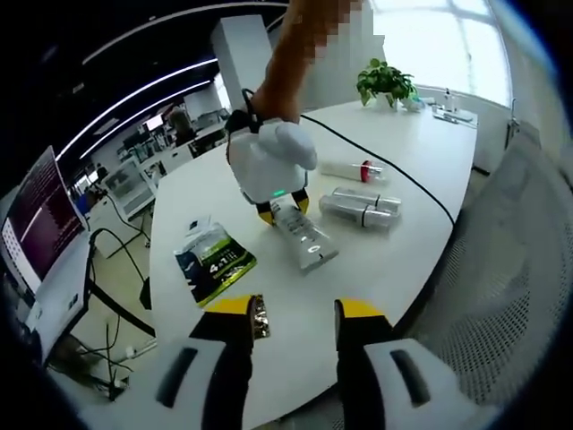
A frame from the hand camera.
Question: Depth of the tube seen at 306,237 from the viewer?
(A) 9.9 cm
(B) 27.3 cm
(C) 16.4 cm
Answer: B

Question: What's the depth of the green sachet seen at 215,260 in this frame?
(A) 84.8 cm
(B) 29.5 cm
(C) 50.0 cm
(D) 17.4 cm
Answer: B

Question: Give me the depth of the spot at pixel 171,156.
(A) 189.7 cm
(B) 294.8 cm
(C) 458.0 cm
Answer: A

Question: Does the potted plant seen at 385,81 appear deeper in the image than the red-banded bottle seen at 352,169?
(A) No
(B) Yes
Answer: B

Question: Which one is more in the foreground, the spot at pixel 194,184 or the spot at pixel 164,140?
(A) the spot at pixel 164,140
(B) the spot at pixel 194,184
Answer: B

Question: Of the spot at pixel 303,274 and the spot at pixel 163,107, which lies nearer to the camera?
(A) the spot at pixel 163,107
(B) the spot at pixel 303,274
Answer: B

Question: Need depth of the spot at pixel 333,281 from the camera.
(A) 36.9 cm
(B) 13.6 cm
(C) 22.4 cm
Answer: C

